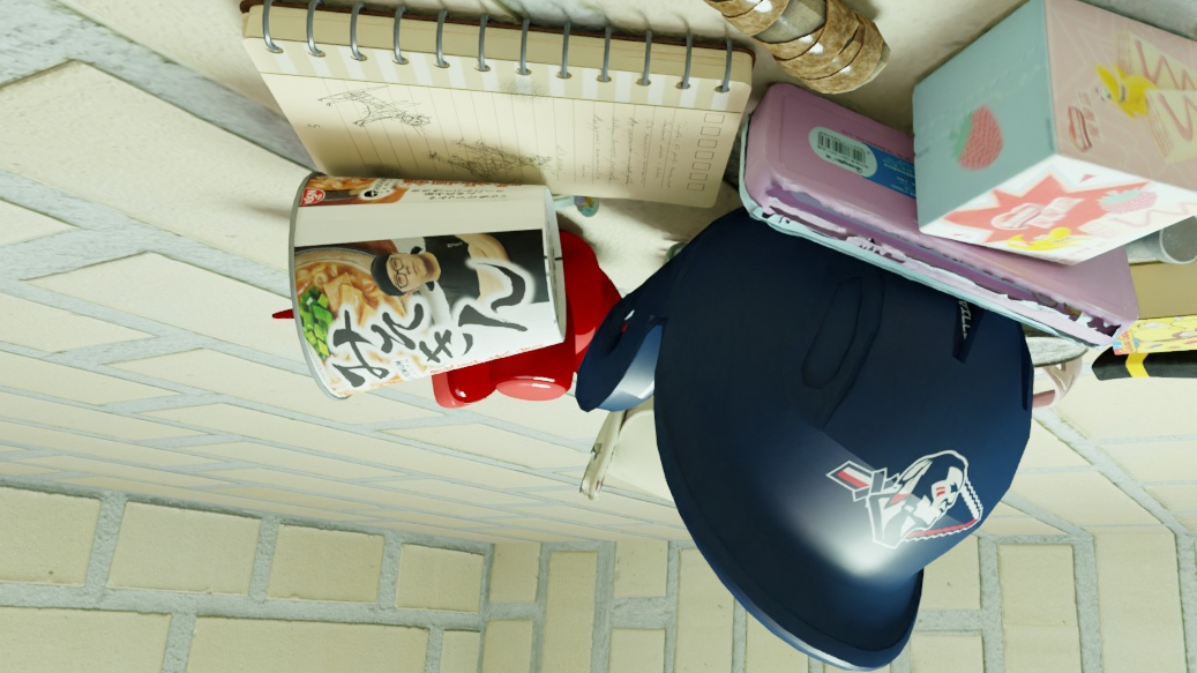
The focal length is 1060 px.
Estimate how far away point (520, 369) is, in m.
0.652
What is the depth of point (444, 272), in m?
0.512
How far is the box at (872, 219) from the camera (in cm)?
52.2
